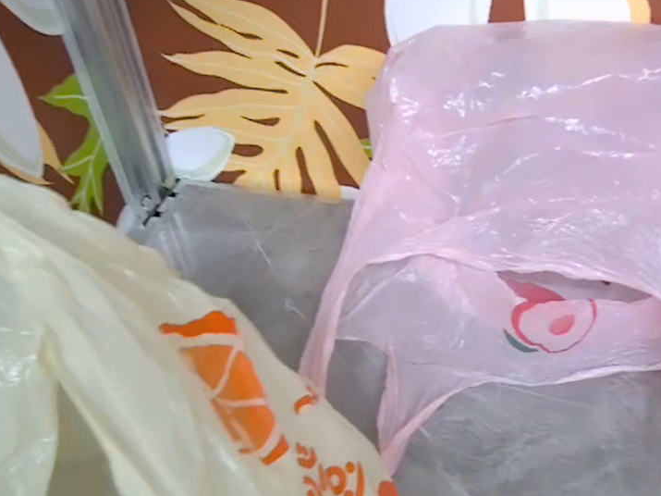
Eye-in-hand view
Compute the depth of the point at (620, 435) in camera coordinates.
[A] 19.3 centimeters
[B] 35.6 centimeters
-> [B]
Compute the depth of the point at (314, 456) in camera coordinates.
[A] 71.9 centimeters
[B] 21.8 centimeters
[C] 39.6 centimeters
-> [B]
Compute the depth of the point at (348, 256) in camera coordinates.
[A] 89.8 centimeters
[B] 41.4 centimeters
-> [B]
Compute the depth of the point at (492, 446) in camera coordinates.
[A] 57.3 centimeters
[B] 36.3 centimeters
-> [B]
Compute the depth of the point at (431, 93) in camera coordinates.
[A] 81.8 centimeters
[B] 41.0 centimeters
-> [B]
Compute the depth of the point at (600, 371) in camera coordinates.
[A] 69.1 centimeters
[B] 37.3 centimeters
-> [B]
How far into the scene is the point at (165, 465), counting from the camera?
[A] 14.4 centimeters
[B] 29.1 centimeters
[C] 7.1 centimeters
-> [A]
